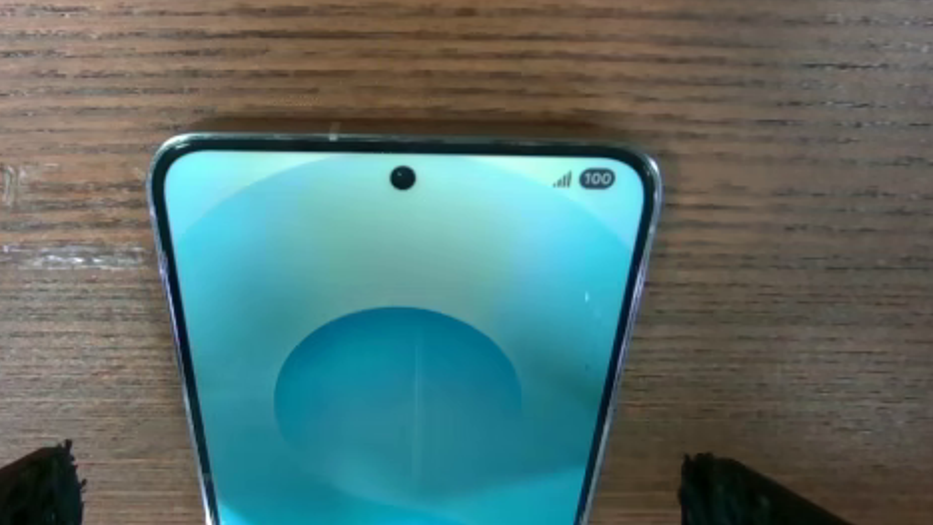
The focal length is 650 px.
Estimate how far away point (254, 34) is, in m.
0.087
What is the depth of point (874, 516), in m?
0.133
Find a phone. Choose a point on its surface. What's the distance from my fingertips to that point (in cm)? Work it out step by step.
Where the fingertips would meet: at (388, 489), depth ≈ 9.5 cm
Phone: at (404, 270), depth ≈ 9.5 cm
Ahead = object depth - fingertip depth = 9.5 - 9.5 = 0.0 cm
Right of the fingertips ≈ 0.2 cm
Down from the fingertips ≈ -3.2 cm
Straight-line distance = √(ahead² + right² + down²) = √(0.0² + 0.2² + (-3.2)²) = 3.2 cm
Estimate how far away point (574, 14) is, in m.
0.087
